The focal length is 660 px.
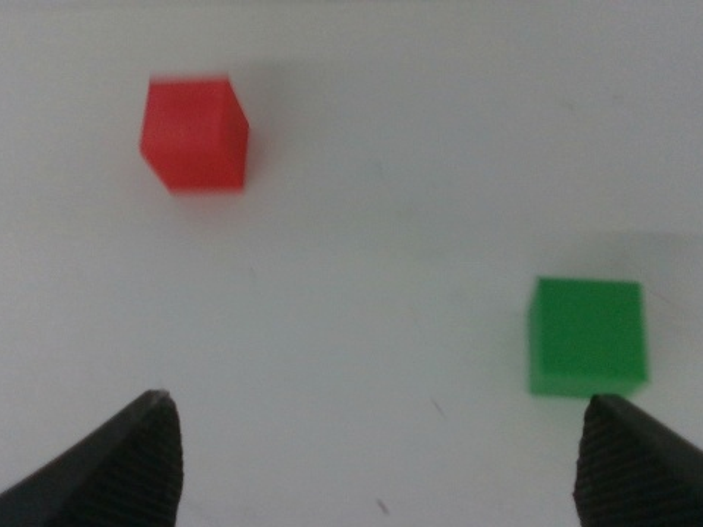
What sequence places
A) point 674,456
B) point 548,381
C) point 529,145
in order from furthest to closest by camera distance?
point 529,145, point 548,381, point 674,456

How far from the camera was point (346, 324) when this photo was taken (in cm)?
39.4

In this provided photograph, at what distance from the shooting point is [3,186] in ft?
1.467

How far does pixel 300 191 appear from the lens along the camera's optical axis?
427 millimetres

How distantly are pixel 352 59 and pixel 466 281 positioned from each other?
178 mm

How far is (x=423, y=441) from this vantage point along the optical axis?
36.6cm

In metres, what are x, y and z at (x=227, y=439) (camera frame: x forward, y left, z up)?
(0.376, 0.070, -0.100)

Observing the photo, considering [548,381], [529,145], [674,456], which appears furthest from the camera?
[529,145]

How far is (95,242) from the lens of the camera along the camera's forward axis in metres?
0.425

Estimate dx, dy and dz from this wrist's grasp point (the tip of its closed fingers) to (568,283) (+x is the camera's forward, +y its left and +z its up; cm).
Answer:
(21.7, -10.4, 2.1)

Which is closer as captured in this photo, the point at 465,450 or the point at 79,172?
the point at 465,450

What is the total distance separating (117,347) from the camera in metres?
0.400

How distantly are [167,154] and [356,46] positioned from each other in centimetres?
16.0

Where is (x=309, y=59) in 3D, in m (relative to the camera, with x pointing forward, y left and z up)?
(0.459, 0.029, 0.141)

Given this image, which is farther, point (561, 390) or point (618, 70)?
point (618, 70)

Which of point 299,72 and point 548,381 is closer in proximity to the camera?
point 548,381

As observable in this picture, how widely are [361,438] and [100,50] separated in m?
0.332

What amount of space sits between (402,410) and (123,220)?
0.705 ft

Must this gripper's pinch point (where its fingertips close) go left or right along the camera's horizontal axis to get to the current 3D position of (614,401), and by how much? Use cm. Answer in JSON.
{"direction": "right", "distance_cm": 4.0}

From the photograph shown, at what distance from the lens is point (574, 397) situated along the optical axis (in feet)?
1.182

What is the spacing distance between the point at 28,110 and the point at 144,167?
0.339ft

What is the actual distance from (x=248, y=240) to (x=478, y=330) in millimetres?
152

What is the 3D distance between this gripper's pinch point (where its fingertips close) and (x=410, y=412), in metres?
0.260

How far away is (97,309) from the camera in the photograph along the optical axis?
0.409 meters

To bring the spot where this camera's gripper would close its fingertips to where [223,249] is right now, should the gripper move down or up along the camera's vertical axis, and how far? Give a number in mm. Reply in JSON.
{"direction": "up", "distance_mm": 40}

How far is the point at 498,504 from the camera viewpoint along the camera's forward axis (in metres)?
0.351

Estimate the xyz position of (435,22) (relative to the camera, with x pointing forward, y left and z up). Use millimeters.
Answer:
(465, -59, 168)
